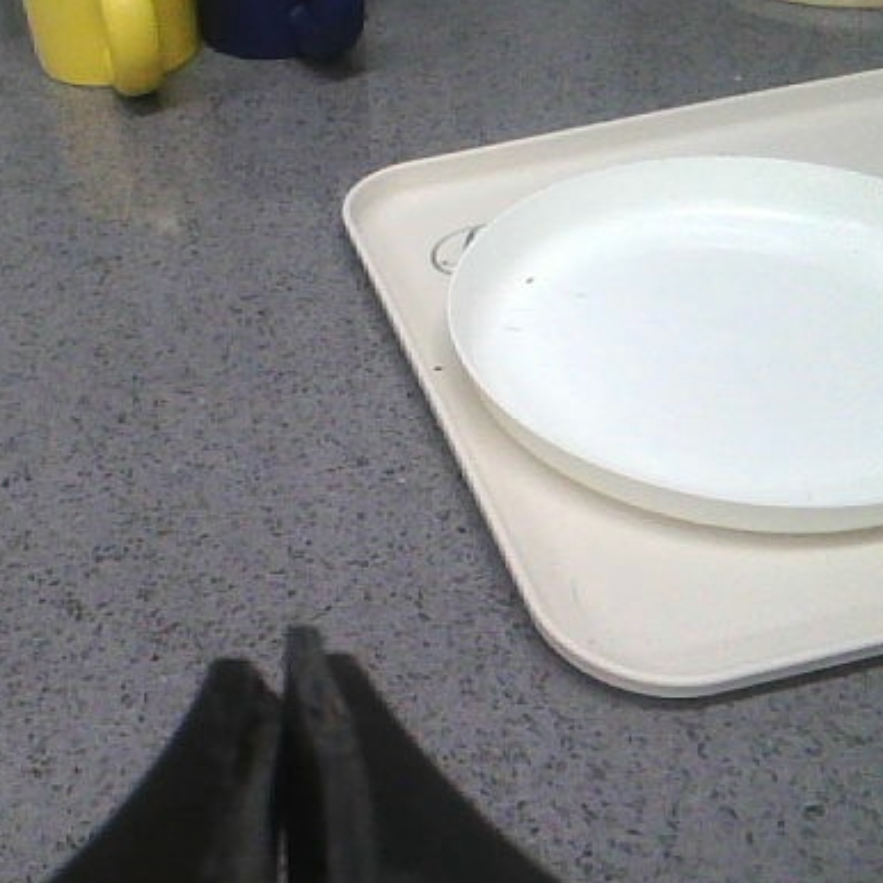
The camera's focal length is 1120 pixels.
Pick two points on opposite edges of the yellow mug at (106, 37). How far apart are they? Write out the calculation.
Actual size ~ 8.4 cm
Endpoints: (33, 37), (197, 37)
Apparent size = 197 - 33 = 164 px
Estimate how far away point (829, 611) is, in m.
0.289
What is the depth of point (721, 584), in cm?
30.0
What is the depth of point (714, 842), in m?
0.249
